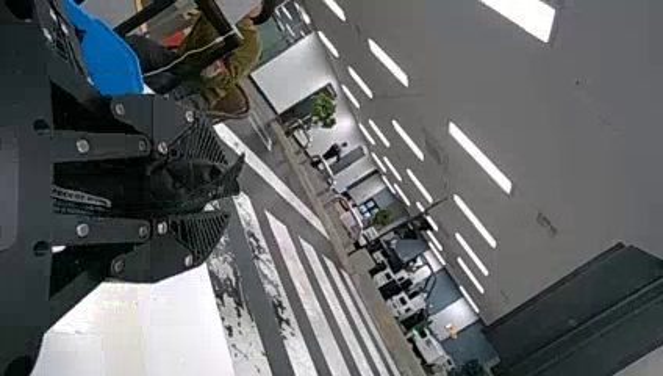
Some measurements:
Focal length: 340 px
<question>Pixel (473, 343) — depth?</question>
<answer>Around 11.84 m</answer>
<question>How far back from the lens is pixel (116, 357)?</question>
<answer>Around 0.33 m</answer>
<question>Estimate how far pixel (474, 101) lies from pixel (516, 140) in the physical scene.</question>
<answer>Around 0.69 m</answer>
